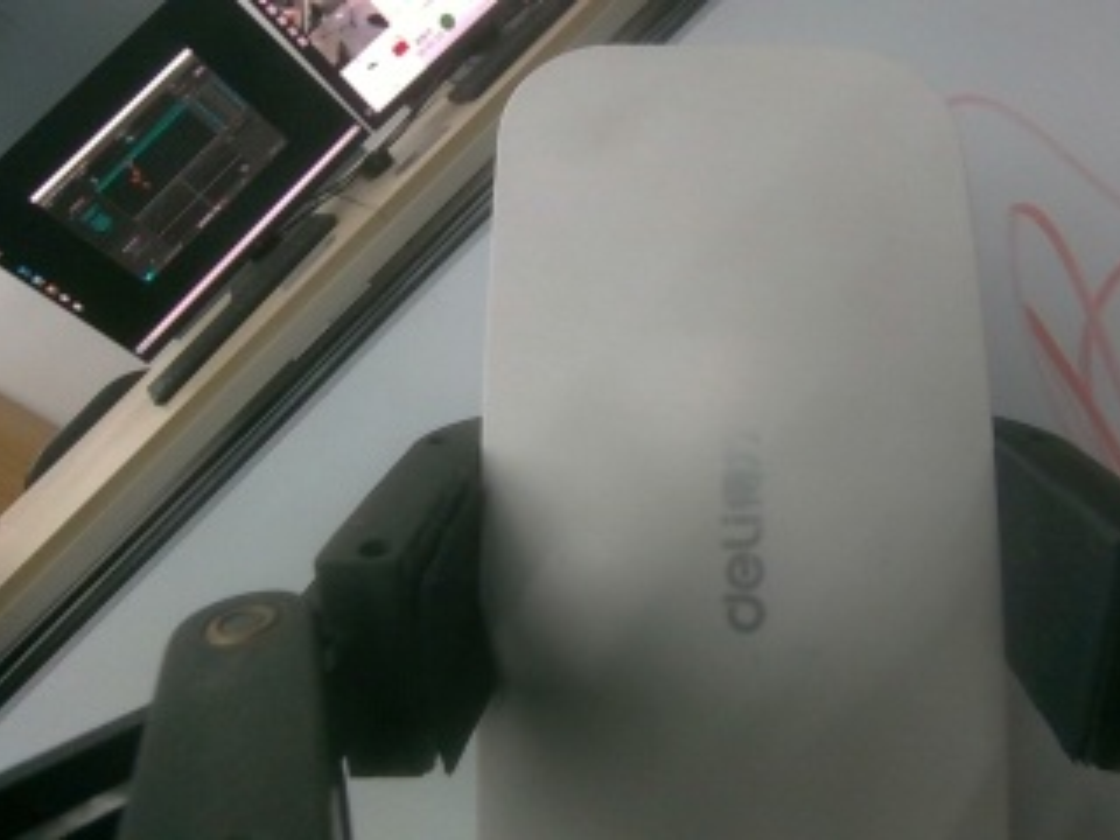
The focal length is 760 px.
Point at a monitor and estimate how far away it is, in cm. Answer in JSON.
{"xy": [120, 211], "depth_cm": 134.2}
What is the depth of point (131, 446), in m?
1.21
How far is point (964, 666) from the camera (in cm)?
8.4
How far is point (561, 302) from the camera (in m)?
0.09
